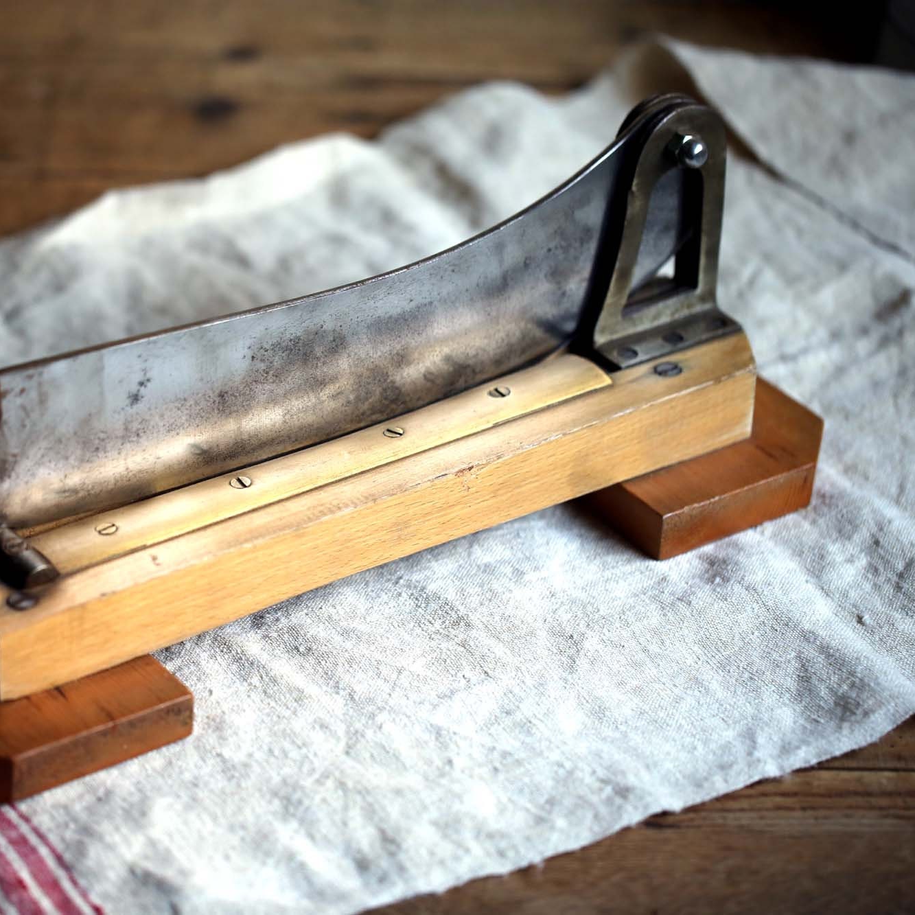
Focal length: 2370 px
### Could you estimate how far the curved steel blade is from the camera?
Approximately 86.4 cm.

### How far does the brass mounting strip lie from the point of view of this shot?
I'd estimate 86.5 cm.

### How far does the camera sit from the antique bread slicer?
Depth: 86.4 cm.

